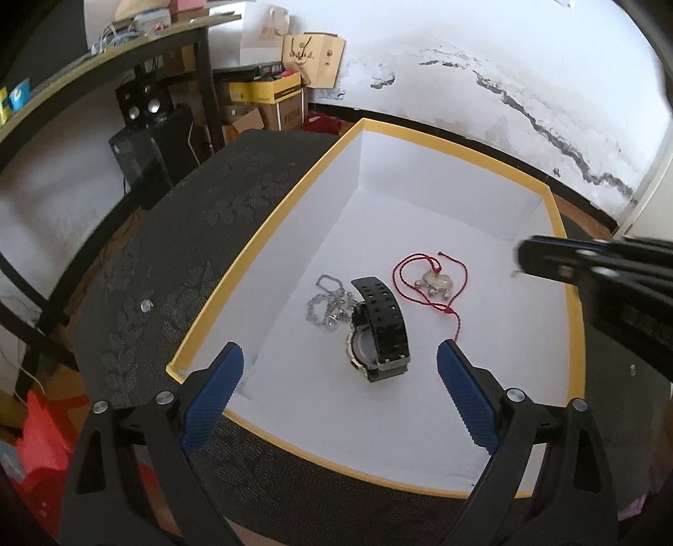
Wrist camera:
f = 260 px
How far is the point at (x=425, y=88) from where the picture was taken?
Answer:
1.124 meters
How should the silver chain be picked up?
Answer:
Gently, to avoid tangling or snapping it.
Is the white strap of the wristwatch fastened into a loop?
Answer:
The strap is black, not white.
From the camera, how far is the point at (x=299, y=429)?
Answer:
0.181 meters
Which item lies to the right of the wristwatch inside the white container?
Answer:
A red cord with a small pale charm lies to the right of the wristwatch.
